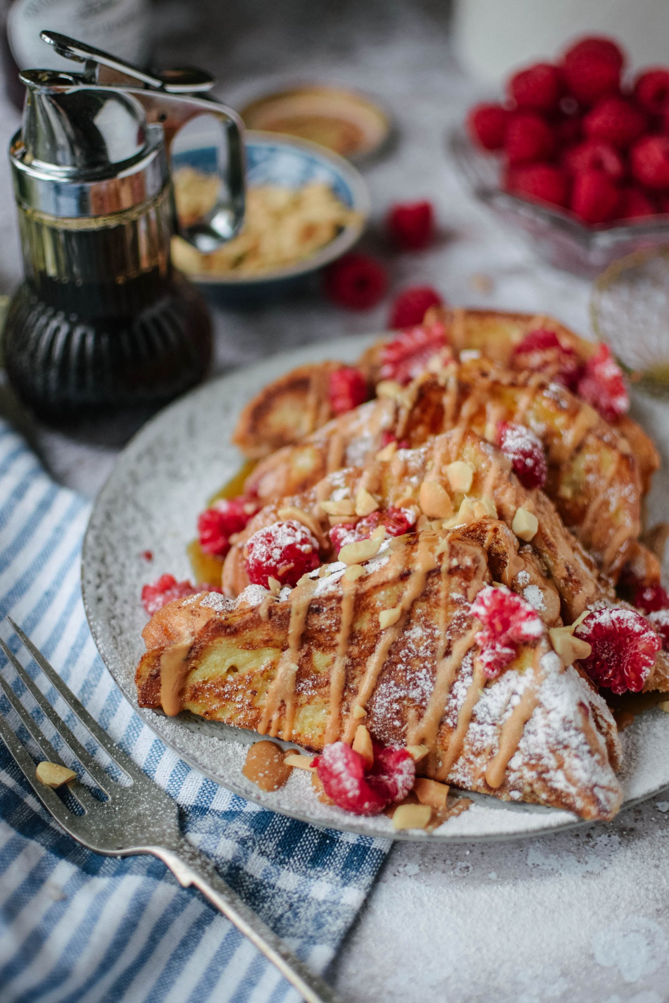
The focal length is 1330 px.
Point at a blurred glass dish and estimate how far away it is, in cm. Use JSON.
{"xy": [324, 119], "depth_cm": 69.8}
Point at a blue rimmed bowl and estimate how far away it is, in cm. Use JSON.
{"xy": [287, 175], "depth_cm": 61.8}
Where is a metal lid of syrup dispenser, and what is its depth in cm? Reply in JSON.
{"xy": [116, 139], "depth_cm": 42.8}
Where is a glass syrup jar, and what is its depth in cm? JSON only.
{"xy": [108, 237], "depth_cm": 44.3}
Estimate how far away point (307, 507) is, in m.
0.423
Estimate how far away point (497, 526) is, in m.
0.386
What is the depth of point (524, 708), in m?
0.368
